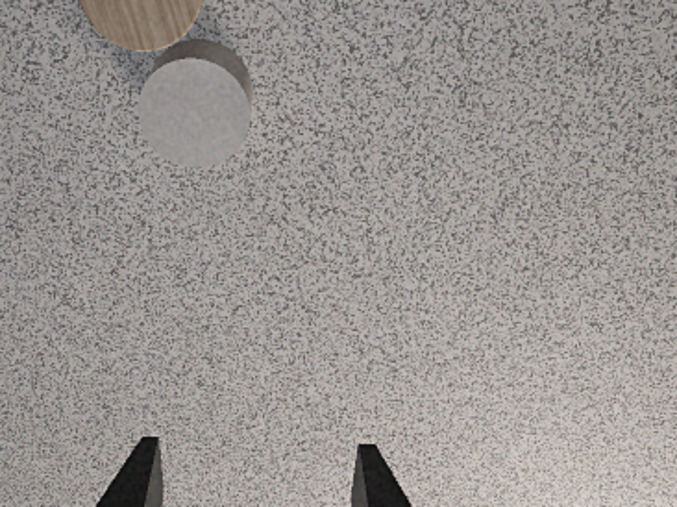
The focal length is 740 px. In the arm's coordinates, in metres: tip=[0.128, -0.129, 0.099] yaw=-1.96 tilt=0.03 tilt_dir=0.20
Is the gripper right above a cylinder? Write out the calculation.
Cylinder: at (196, 104)
Spot straight below the gripper: (275, 133)
Offset right in the picture: about -0.029 m
Offset up in the picture: about 0.020 m
Picture right, in the arm's axes = (cos(yaw), sin(yaw)) = (cos(-1.96), sin(-1.96)) = (-0.379, -0.925)
Picture up, in the arm's axes = (-sin(yaw), cos(yaw)) = (0.925, -0.379)
Move = offset right * picture right + offset up * picture up = -0.029 * (-0.379, -0.925) + 0.020 * (0.925, -0.379) = (0.029, 0.019) m
Target = tip + move = (0.128, -0.129) + (0.029, 0.019) = (0.157, -0.110) m
Distance to move = sqrt(0.029^2 + 0.019^2) = 0.035 m
Lined up (within 0.02 m)? 0.035 >= 0.02, so no
